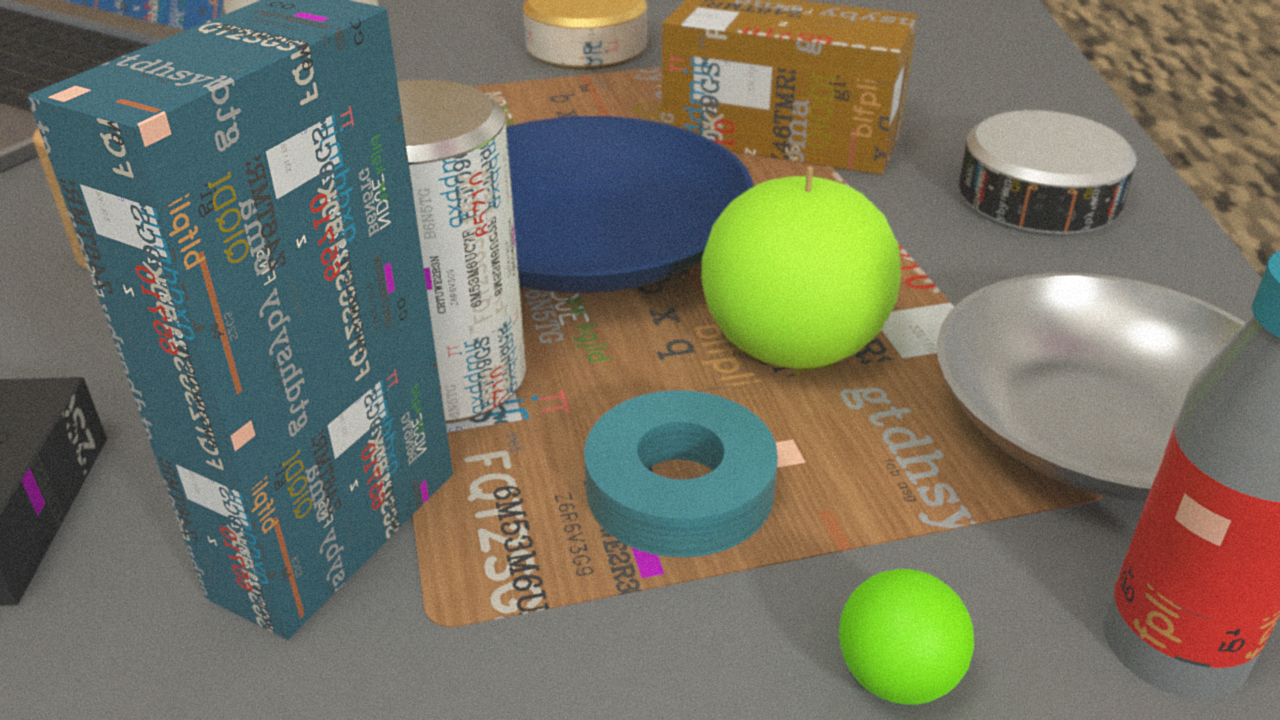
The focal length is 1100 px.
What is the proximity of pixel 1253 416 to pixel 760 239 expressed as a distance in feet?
0.638

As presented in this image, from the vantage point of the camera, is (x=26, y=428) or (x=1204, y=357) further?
(x=1204, y=357)

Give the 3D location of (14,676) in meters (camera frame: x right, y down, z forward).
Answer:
(-0.197, 0.100, 0.347)

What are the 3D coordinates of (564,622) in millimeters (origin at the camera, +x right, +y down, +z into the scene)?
(-25, 87, 364)

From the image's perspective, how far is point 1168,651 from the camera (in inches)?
13.09

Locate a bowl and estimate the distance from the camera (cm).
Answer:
(1080, 372), 46.4 cm

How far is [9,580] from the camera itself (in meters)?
0.365

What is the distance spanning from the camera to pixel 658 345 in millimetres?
488

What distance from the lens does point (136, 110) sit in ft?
0.839

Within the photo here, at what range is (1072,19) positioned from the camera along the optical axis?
3.009 metres

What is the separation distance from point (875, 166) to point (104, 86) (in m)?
0.438

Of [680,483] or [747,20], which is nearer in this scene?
[680,483]

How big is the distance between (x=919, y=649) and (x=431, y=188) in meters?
0.217

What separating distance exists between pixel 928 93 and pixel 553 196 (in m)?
0.277

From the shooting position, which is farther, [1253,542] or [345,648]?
[345,648]

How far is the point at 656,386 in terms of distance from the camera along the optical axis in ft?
1.523

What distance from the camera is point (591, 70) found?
2.447ft

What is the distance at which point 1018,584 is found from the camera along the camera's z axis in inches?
14.81
